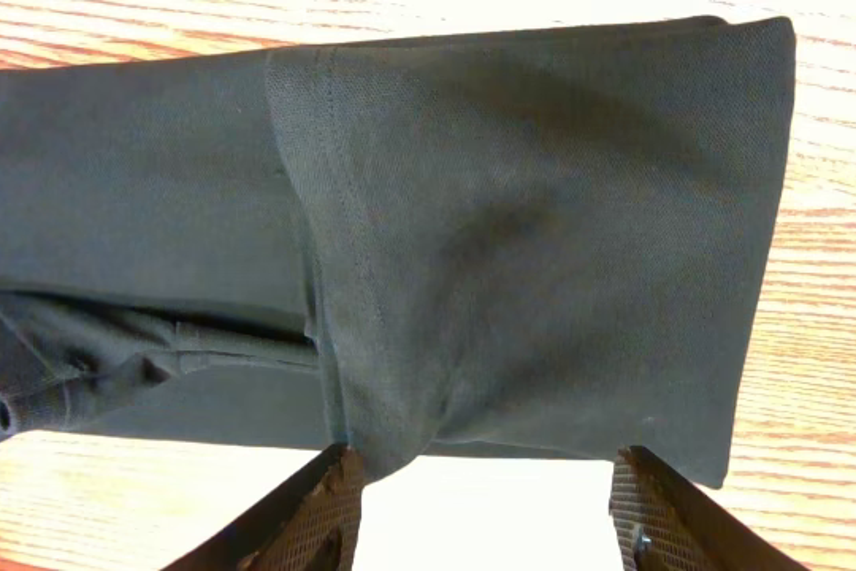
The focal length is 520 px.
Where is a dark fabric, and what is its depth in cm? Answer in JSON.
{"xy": [466, 208], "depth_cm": 18.9}
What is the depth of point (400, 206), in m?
0.190
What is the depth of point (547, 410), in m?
0.216
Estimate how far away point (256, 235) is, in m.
0.205
